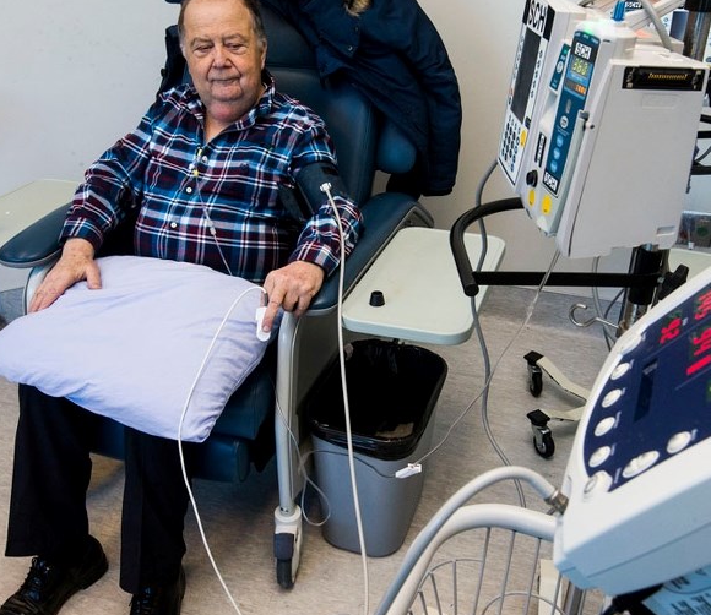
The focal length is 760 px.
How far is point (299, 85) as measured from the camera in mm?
1921

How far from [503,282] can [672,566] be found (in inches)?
24.6

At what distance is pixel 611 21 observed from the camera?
3.33 feet

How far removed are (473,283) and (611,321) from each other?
1481 millimetres

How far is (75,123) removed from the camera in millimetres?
2410

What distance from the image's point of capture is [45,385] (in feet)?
4.61

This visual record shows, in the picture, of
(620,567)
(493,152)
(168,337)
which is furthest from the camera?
(493,152)

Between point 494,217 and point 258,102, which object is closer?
point 258,102

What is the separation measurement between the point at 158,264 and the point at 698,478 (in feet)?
4.12

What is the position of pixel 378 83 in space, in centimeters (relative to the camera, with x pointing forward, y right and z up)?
(182, 5, 54)

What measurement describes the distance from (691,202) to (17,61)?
205cm

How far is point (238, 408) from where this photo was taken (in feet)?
4.80

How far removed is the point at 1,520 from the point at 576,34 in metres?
1.63

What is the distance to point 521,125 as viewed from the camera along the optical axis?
126cm

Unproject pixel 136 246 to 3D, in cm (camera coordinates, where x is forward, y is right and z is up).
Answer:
(180, -52, 14)

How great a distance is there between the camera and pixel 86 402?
1.39m

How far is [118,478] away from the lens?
1938mm

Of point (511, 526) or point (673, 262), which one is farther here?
point (673, 262)

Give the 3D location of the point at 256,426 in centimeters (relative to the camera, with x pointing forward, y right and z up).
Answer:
(147, -19, -23)

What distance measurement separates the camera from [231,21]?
166 cm

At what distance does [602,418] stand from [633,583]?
171 mm

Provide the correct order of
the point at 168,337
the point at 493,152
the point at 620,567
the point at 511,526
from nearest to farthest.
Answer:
the point at 620,567, the point at 511,526, the point at 168,337, the point at 493,152

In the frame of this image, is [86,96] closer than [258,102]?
No
